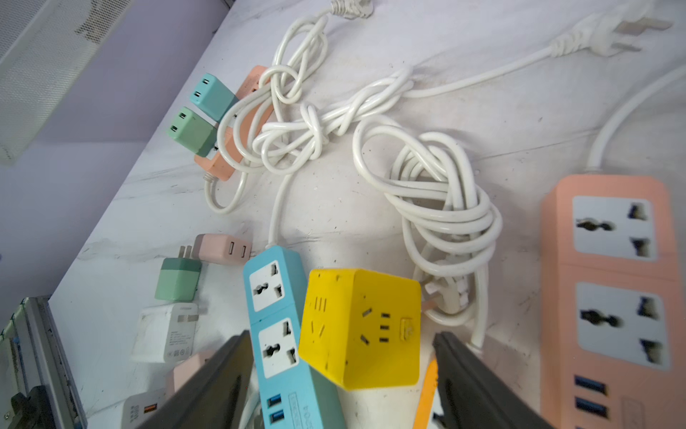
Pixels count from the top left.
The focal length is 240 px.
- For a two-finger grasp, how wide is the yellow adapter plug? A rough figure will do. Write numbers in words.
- Seventy-nine millimetres.
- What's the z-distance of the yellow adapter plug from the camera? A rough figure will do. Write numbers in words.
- One hundred thirty-nine millimetres.
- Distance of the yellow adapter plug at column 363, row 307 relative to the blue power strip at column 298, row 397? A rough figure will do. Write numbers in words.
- Ninety-six millimetres.
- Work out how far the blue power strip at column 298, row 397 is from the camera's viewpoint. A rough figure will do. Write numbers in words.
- One hundred seventy-eight millimetres.
